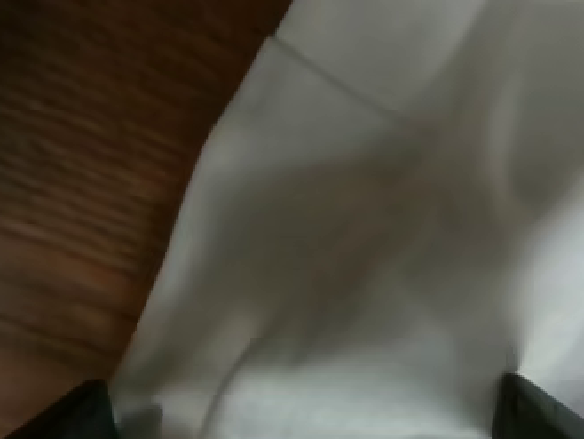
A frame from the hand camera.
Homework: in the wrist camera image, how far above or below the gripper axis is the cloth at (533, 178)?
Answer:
Nudge it 33 millimeters up.
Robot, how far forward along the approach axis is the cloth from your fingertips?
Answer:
19 millimeters.
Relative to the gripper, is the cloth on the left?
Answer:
nope
